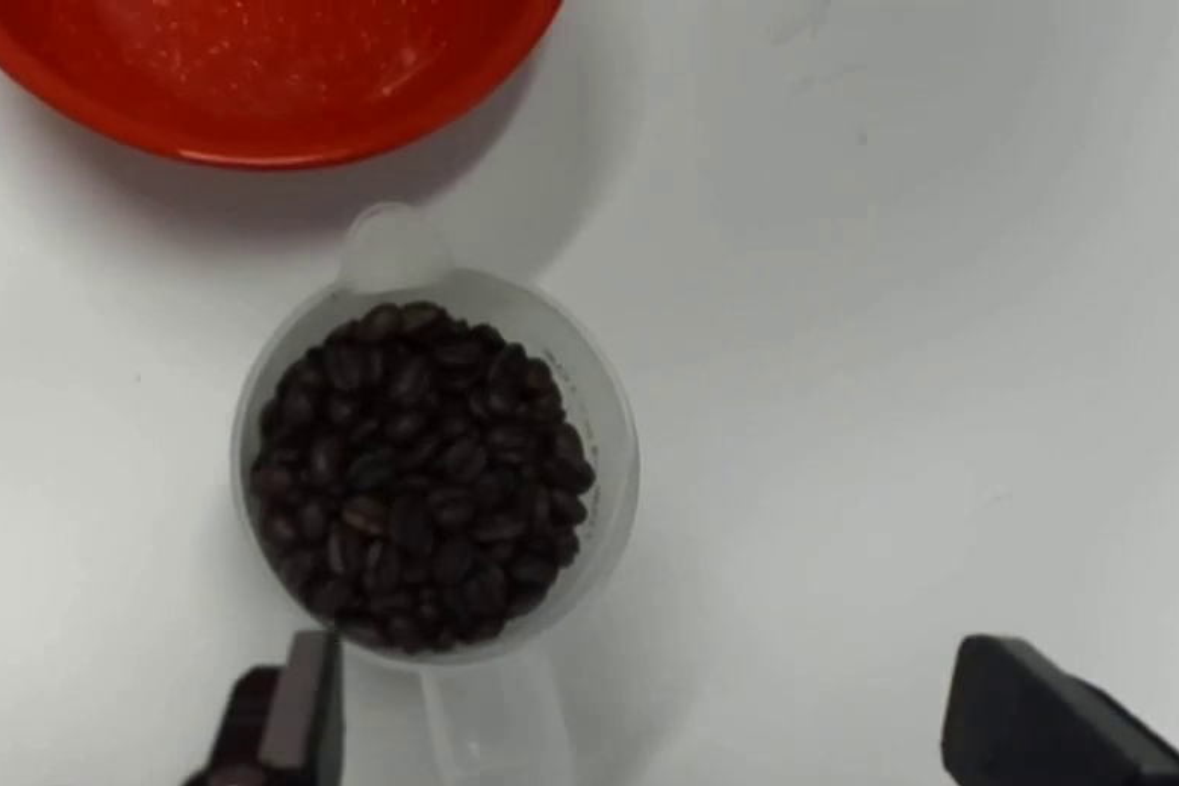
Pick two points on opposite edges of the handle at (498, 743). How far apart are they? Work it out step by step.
Physical size ≈ 3.7 cm
Edges: (436, 759), (565, 727)
Size in the image = √((565 - 436)² + (759 - 727)²) = 133 px
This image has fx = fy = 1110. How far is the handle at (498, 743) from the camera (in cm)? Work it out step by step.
Depth = focal length × physical size / size in the image = 1110 × 3.7 / 133 = 30.9 cm
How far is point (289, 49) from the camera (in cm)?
30.9
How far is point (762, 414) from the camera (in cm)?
32.5
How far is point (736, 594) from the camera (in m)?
0.320
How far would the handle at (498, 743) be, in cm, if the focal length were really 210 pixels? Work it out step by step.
Depth = focal length × physical size / size in the image = 210 × 3.7 / 133 = 5.8 cm
